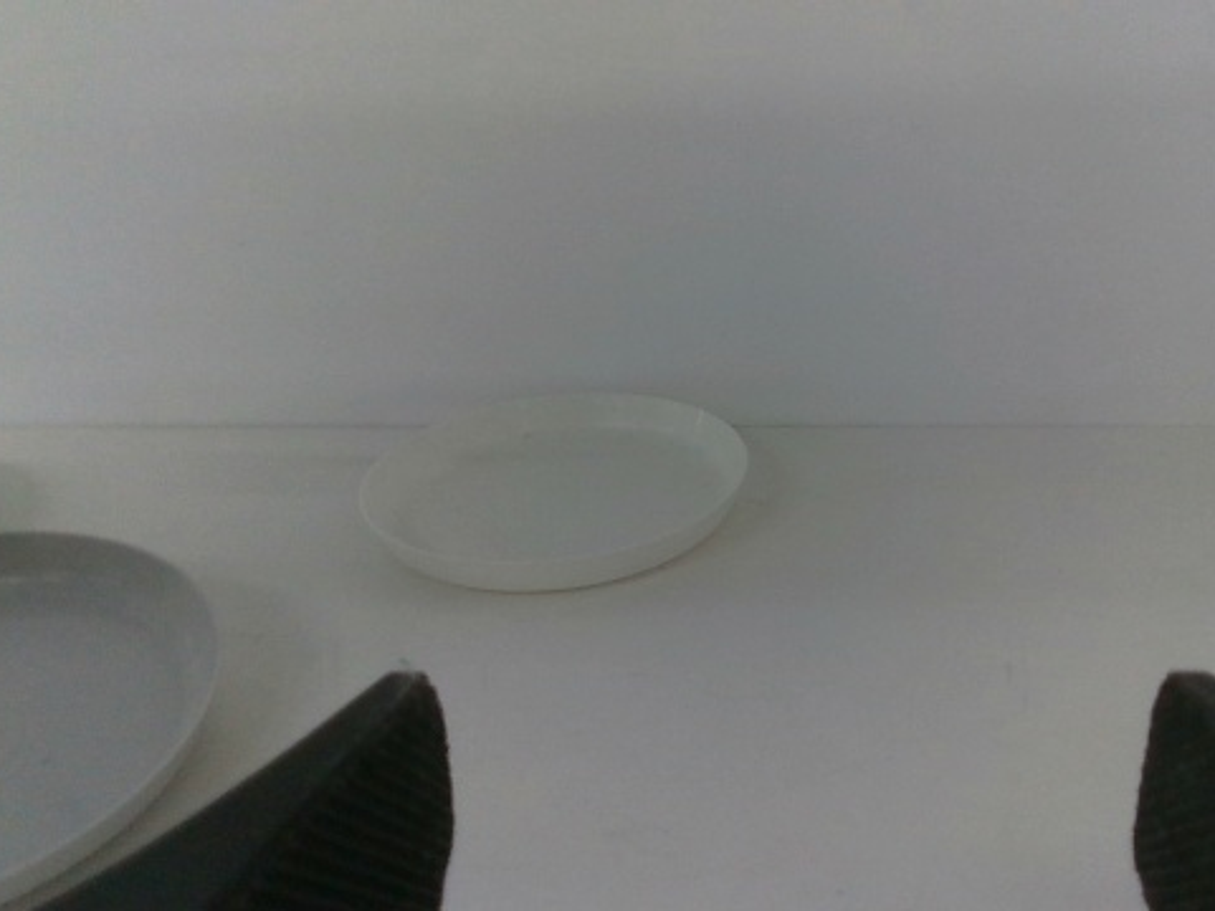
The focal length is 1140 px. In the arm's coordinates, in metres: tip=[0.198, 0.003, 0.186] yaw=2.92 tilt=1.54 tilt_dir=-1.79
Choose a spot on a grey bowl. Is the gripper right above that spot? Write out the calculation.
Grey bowl: at (26, 684)
Spot straight below the gripper: below the image
Error right in the image: about -0.284 m
Error up in the image: about 0.271 m
Image right, in the arm's axes = (cos(yaw), sin(yaw)) = (cos(2.92), sin(2.92)) = (-0.976, 0.220)
Image up, in the arm's axes = (-sin(yaw), cos(yaw)) = (-0.220, -0.976)
Move = error right * image right + error up * image up = -0.284 * (-0.976, 0.220) + 0.271 * (-0.220, -0.976) = (0.218, -0.327) m
New position = tip + move = (0.198, 0.003) + (0.218, -0.327) = (0.416, -0.324) m
Length of the move = sqrt(0.218^2 + (-0.327)^2) = 0.393 m
Lined up (within 0.02 m)? 0.393 >= 0.02, so no
